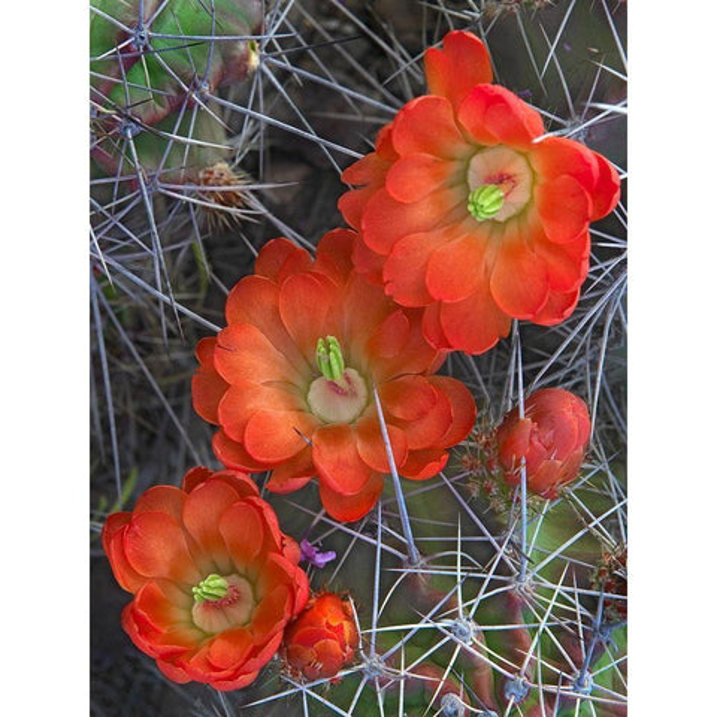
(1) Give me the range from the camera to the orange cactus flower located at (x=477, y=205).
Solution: 334mm
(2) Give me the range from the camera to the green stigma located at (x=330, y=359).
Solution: 343mm
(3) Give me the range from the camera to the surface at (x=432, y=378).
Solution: 340mm
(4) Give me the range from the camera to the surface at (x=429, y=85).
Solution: 335mm
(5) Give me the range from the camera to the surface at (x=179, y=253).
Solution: 352mm
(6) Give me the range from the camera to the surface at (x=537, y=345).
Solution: 339mm
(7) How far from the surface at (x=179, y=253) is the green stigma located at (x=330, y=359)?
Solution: 35mm
